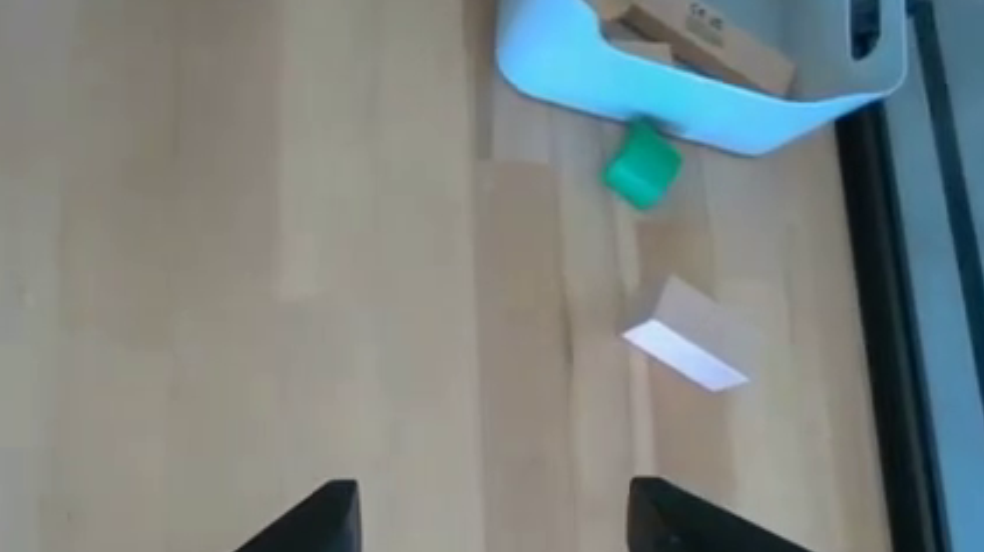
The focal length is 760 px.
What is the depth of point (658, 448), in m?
0.388
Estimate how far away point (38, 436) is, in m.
0.307
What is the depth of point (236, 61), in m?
0.359
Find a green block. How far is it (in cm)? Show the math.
Location: (642, 168)
Edges: (619, 196), (665, 135)
Size in pixels = sqrt((665 - 619)^2 + (196 - 135)^2) = 76 px
True size ≈ 4.0 cm
Depth = focal length * true size / size in pixels = 760 * 4.0 / 76 = 40.0 cm
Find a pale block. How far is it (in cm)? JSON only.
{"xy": [686, 352], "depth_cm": 37.9}
